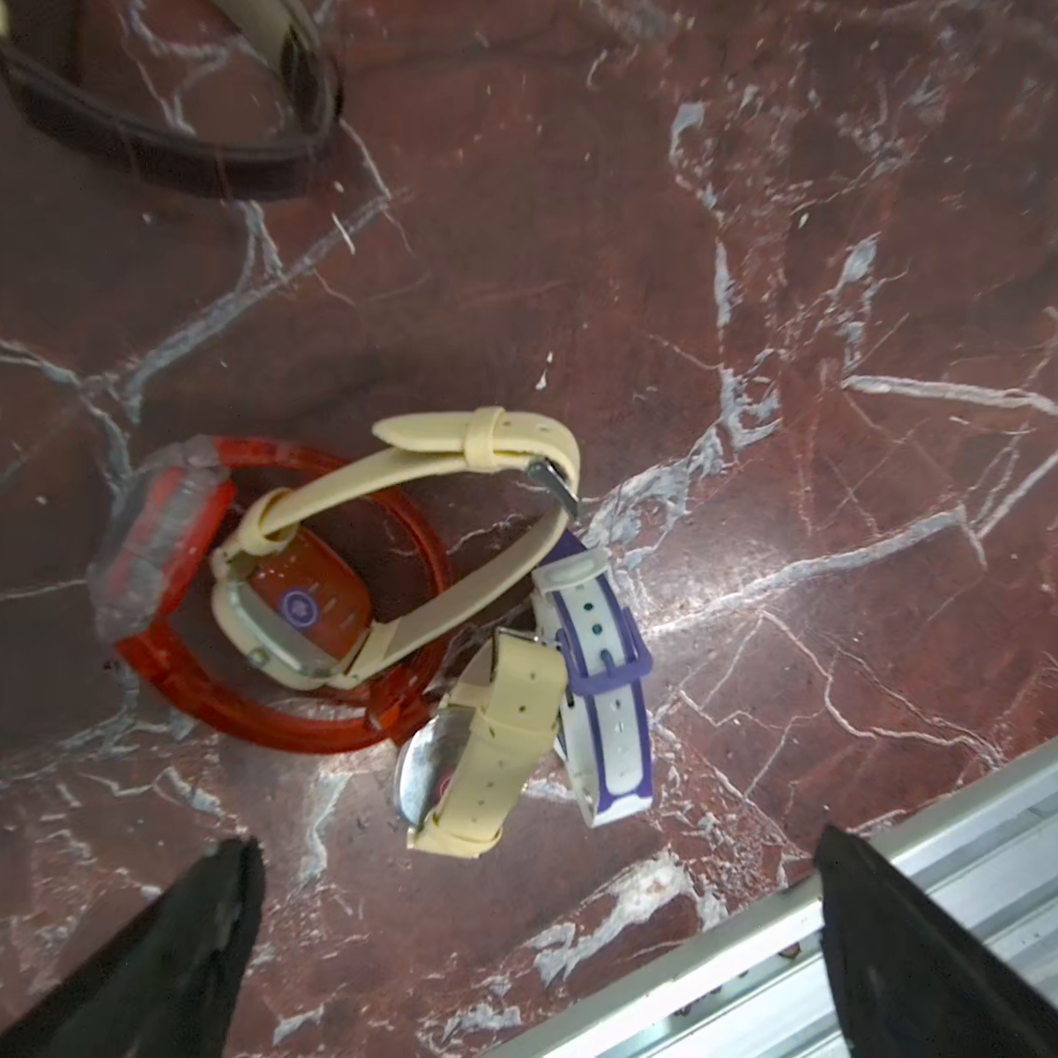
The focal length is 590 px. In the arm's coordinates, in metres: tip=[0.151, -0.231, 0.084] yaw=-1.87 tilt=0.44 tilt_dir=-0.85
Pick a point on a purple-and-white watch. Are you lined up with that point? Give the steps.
Purple-and-white watch: pixel (598, 698)
Where the gripper would land: (505, 772)
Error right in the image: about 0.022 m
Error up in the image: about 0.011 m
Image right, in the arm's axes = (cos(yaw), sin(yaw)) = (cos(-1.87), sin(-1.87)) = (-0.295, -0.956)
Image up, in the arm's axes = (-sin(yaw), cos(yaw)) = (0.956, -0.295)
Move = error right * image right + error up * image up = 0.022 * (-0.295, -0.956) + 0.011 * (0.956, -0.295) = (0.004, -0.024) m
New position = tip + move = (0.151, -0.231) + (0.004, -0.024) = (0.155, -0.255) m
Length of the move = sqrt(0.004^2 + (-0.024)^2) = 0.024 m
Lined up (within 0.02 m)? 0.024 >= 0.02, so no
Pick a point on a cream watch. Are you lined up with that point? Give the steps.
Cream watch: pixel (298, 606)
Where the gripper would land: (505, 772)
Error right in the image: about -0.043 m
Error up in the image: about 0.031 m
Image right, in the arm's axes = (cos(yaw), sin(yaw)) = (cos(-1.87), sin(-1.87)) = (-0.295, -0.956)
Image up, in the arm's axes = (-sin(yaw), cos(yaw)) = (0.956, -0.295)
Move = error right * image right + error up * image up = -0.043 * (-0.295, -0.956) + 0.031 * (0.956, -0.295) = (0.042, 0.032) m
New position = tip + move = (0.151, -0.231) + (0.042, 0.032) = (0.193, -0.199) m
Length of the move = sqrt(0.042^2 + 0.032^2) = 0.053 m
Lined up (within 0.02 m)? 0.053 >= 0.02, so no
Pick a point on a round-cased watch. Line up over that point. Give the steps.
Round-cased watch: pixel (496, 725)
Where the gripper would land: (505, 772)
Error right in the image: about -0.003 m
Error up in the image: about 0.012 m
Image right, in the arm's axes = (cos(yaw), sin(yaw)) = (cos(-1.87), sin(-1.87)) = (-0.295, -0.956)
Image up, in the arm's axes = (-sin(yaw), cos(yaw)) = (0.956, -0.295)
Move = error right * image right + error up * image up = -0.003 * (-0.295, -0.956) + 0.012 * (0.956, -0.295) = (0.012, -0.001) m
New position = tip + move = (0.151, -0.231) + (0.012, -0.001) = (0.163, -0.232) m
Length of the move = sqrt(0.012^2 + (-0.001)^2) = 0.012 m
Lined up to begin with (within 0.02 m)? 0.012 < 0.02, so yes
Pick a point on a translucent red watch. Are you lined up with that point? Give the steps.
Translucent red watch: pixel (170, 548)
Where the gripper would land: (505, 772)
Error right in the image: about -0.063 m
Error up in the image: about 0.045 m
Image right, in the arm's axes = (cos(yaw), sin(yaw)) = (cos(-1.87), sin(-1.87)) = (-0.295, -0.956)
Image up, in the arm's axes = (-sin(yaw), cos(yaw)) = (0.956, -0.295)
Move = error right * image right + error up * image up = -0.063 * (-0.295, -0.956) + 0.045 * (0.956, -0.295) = (0.062, 0.047) m
New position = tip + move = (0.151, -0.231) + (0.062, 0.047) = (0.213, -0.184) m
Length of the move = sqrt(0.062^2 + 0.047^2) = 0.078 m
Lined up (within 0.02 m)? 0.078 >= 0.02, so no
